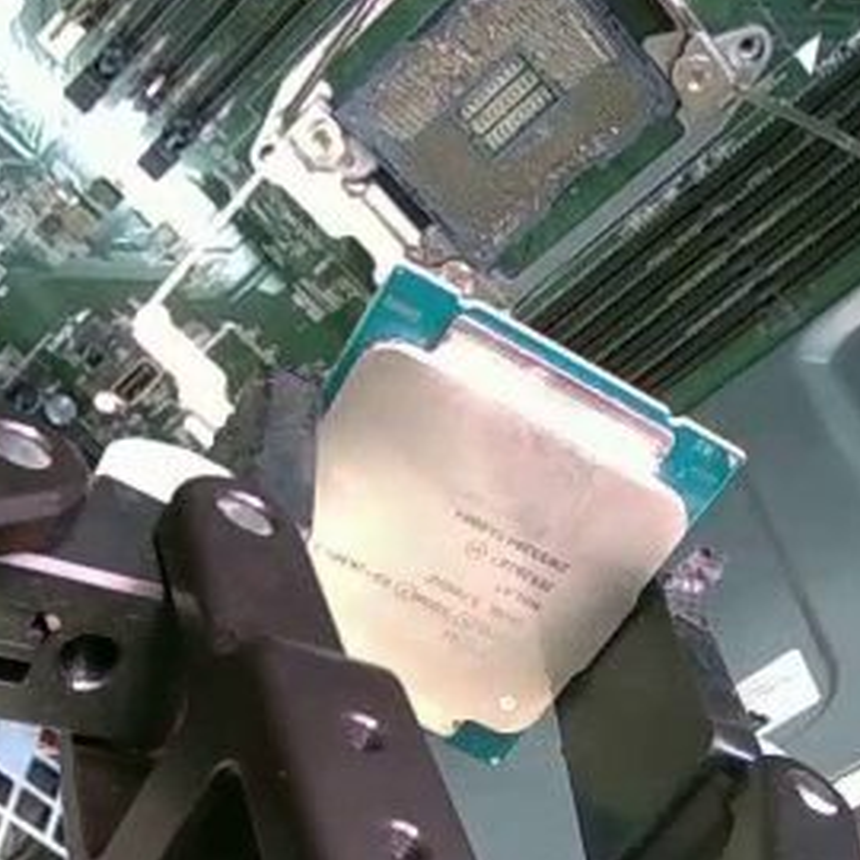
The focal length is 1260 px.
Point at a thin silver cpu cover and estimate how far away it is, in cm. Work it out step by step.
Location: (504, 492)
Edge pixels: (322, 433), (623, 613)
Apparent span = sqrt((623 - 322)**2 + (613 - 433)**2) = 351 px
True span ~ 4.1 cm
Distance from the camera = focal length * true span / apparent span = 1260 * 4.1 / 351 = 14.7 cm
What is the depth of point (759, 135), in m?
0.28
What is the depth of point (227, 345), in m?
0.32
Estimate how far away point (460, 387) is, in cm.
13.8
